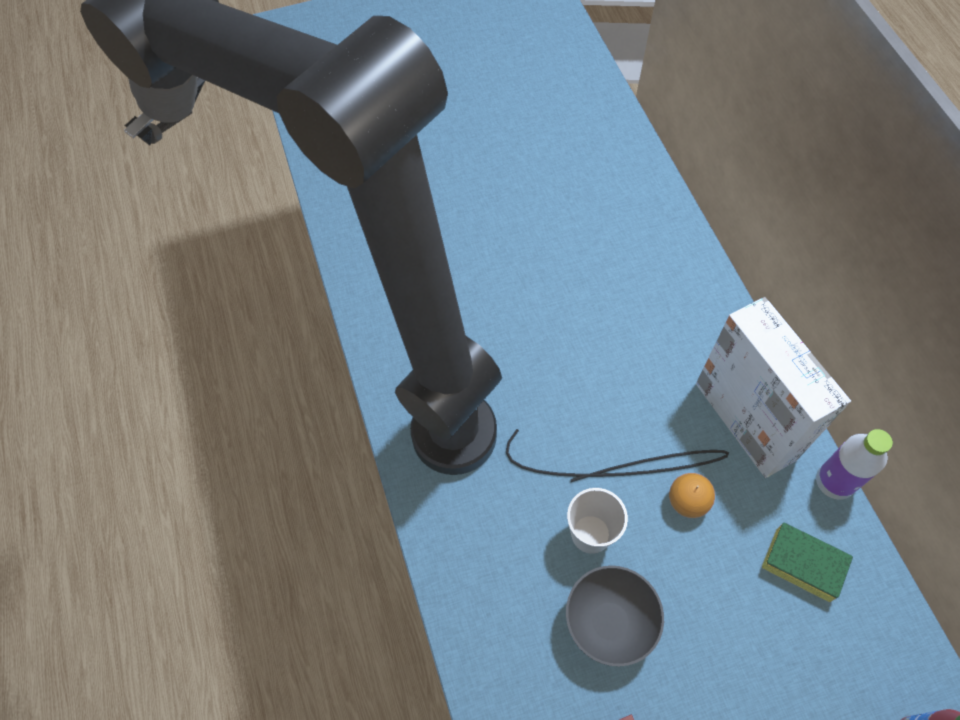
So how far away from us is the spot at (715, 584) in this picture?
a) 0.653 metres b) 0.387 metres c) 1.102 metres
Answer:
c
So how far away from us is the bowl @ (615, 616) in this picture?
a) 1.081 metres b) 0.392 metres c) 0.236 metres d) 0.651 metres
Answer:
a
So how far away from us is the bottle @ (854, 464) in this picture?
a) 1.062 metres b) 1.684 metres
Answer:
a
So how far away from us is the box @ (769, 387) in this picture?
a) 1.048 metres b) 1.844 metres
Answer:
a
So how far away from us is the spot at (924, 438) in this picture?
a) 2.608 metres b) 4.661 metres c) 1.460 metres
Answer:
c
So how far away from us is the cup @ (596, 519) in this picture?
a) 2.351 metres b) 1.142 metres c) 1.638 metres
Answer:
b
